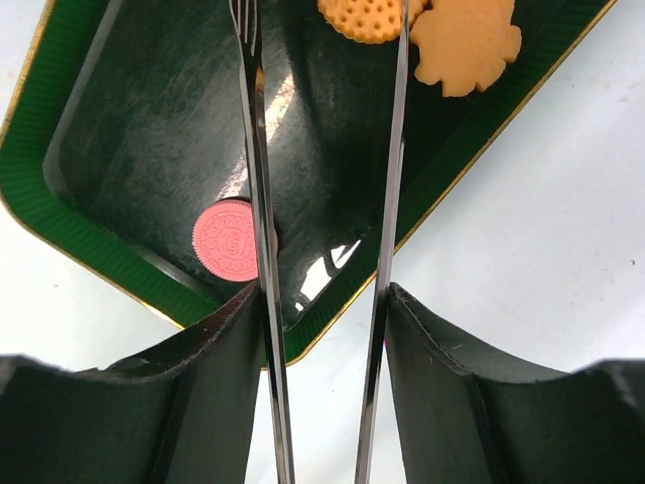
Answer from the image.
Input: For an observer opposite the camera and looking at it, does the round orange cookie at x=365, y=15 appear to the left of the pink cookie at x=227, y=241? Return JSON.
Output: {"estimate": "yes"}
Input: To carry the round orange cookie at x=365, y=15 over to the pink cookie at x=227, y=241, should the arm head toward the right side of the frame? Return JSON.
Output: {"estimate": "no"}
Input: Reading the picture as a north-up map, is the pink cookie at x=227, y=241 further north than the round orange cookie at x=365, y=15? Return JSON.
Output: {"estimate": "no"}
